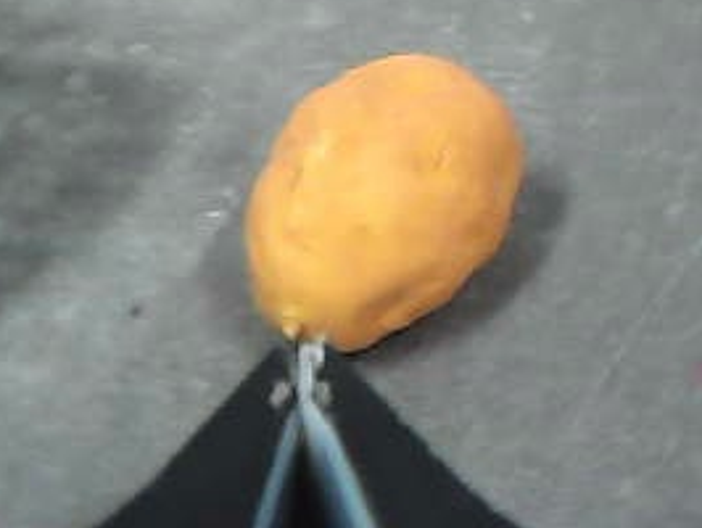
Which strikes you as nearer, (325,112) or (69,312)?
(325,112)

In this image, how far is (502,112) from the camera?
1.063 feet

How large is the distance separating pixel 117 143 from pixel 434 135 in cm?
15.7

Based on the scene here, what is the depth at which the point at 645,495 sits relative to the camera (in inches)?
10.79

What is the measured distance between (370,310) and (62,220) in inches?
5.33

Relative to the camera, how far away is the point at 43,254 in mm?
368

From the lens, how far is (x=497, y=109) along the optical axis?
0.323m

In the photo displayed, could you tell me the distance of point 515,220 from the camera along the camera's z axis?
35.8cm

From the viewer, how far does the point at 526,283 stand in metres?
0.335

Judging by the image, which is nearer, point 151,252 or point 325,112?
point 325,112

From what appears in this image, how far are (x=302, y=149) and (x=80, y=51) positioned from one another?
0.211m

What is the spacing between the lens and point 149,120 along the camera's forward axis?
1.400ft

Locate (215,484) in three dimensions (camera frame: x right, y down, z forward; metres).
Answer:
(-0.011, 0.018, 0.097)

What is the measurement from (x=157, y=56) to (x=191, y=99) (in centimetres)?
4.1

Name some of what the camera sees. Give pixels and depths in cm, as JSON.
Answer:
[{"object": "potato", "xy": [386, 194], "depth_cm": 28.8}]

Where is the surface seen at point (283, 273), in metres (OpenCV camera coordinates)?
(-0.016, 0.002, 0.292)

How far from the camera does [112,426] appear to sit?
30.8 centimetres

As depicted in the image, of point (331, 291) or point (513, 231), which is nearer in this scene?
point (331, 291)
